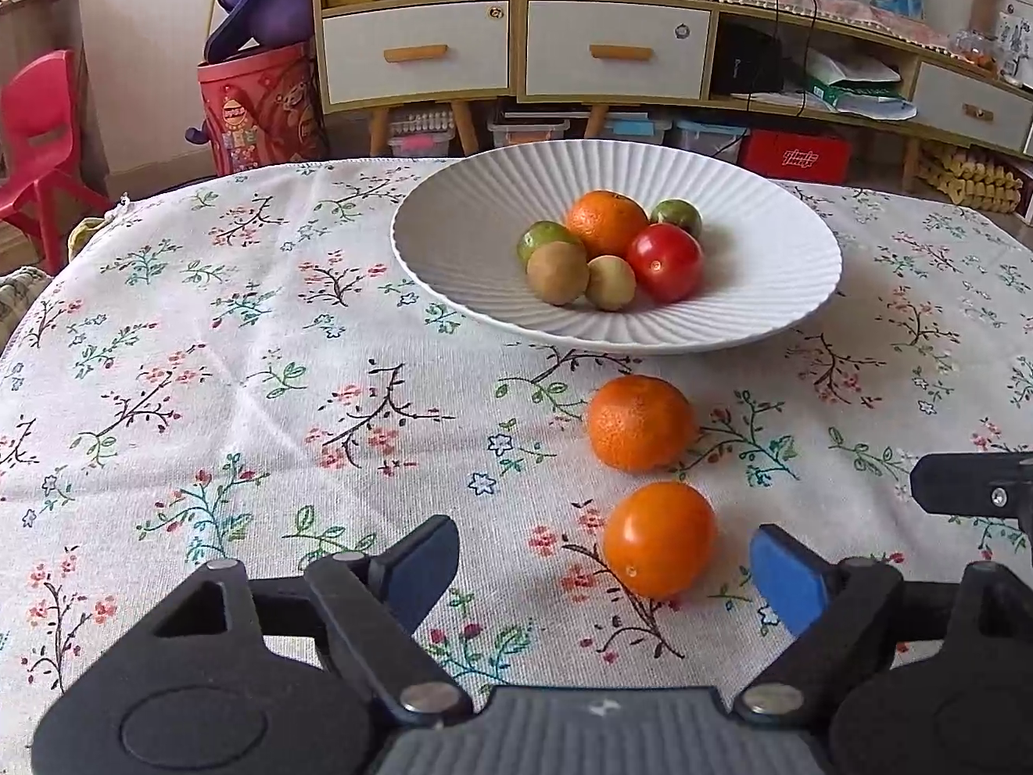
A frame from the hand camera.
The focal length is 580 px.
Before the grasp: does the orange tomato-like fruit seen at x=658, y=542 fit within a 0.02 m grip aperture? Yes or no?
no
